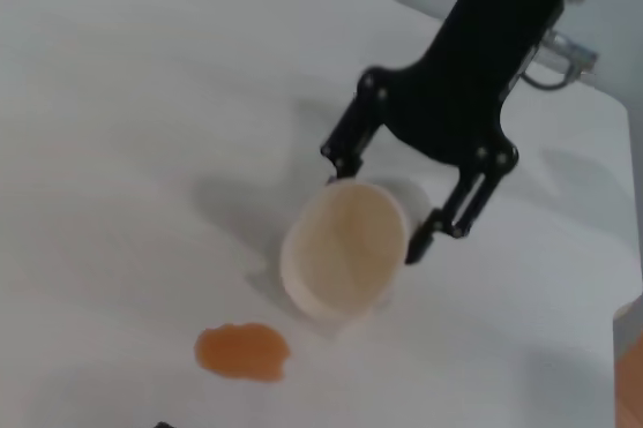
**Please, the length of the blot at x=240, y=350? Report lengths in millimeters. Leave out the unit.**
49

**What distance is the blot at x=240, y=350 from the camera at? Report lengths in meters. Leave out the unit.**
0.349

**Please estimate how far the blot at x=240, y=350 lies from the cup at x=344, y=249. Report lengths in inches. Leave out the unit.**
3.3

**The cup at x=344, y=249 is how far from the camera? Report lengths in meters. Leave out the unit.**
0.388

